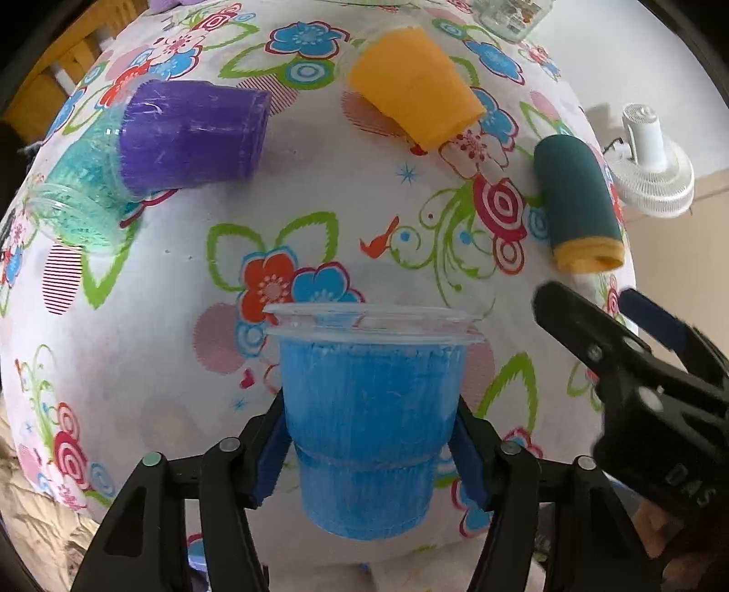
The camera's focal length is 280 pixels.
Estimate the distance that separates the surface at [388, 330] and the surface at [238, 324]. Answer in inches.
Best guess: 3.8 in.

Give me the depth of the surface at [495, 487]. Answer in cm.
Looks like 6.1 cm.

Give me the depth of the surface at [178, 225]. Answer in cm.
Somewhere near 13.2 cm.

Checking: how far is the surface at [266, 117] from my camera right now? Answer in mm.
Looks like 104 mm.

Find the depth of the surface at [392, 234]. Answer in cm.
I'd say 15.7 cm.

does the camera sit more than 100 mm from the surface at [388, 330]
Nope.

